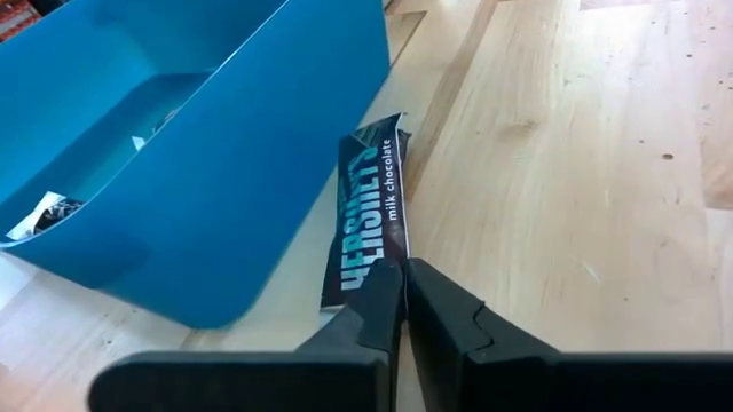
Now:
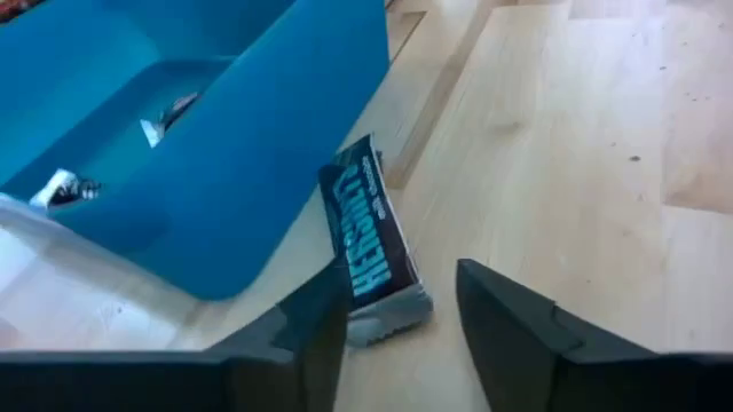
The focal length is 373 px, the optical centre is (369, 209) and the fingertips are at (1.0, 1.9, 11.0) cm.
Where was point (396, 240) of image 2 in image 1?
[401, 248]
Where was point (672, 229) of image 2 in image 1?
[720, 235]
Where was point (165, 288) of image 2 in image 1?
[154, 318]
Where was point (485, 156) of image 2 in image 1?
[497, 159]
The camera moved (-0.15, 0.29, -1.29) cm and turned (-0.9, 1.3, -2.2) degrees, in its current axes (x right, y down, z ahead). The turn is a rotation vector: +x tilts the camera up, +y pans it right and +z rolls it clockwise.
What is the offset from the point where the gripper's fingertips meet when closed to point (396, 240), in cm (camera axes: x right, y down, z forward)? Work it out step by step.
Same point in image 1: (401, 248)
Lens distortion: small
Corrected for the turn = (401, 248) rotated by (0.9, -1.3, 2.2) degrees = (391, 243)
Parallax in x = 391 - 396 = -5 px, too small to triangulate
Depth by eye ≈ 12.4 cm
Right of the camera = (x - centre x) × depth / focal length = (396 - 369) × 12.4 / 373 = 0.9 cm
Down from the camera = (y - centre y) × depth / focal length = (240 - 209) × 12.4 / 373 = 1.0 cm
Offset = (right, down, depth) - fingertips = (0.9, 1.0, 12.4) - (1.0, 1.9, 11.0) = (-0.1, -0.9, 1.4) cm
Would the fingertips close on that exact spot? no
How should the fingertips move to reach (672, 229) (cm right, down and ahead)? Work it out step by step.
Same point in image 1: (720, 235)
Lens distortion: small
Corrected for the turn = (720, 235) rotated by (0.9, -1.3, 2.2) degrees = (703, 242)
Parallax in x = 703 - 672 = 31 px
Pixels from centre = 703 - 369 = 334 px
Depth = (focal length × move right - pixels from centre × move ahead) / parallax = (373 × (-0.15) - 334 × (-1.29)) / 31 = (-55.95 - (-430.86)) / 31 = 374.91 / 31 = 12.1 cm
Right of the camera ≈ 10.0 cm
Down from the camera ≈ 0.6 cm
Offset = (right, down, depth) - fingertips = (10.0, 0.6, 12.1) - (1.0, 1.9, 11.0) = (9.0, -1.3, 1.1) cm
Would the fingertips close on that exact spot? no
